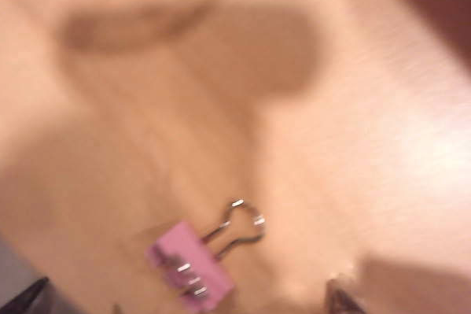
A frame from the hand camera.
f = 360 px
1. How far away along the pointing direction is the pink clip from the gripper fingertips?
0.6 inches
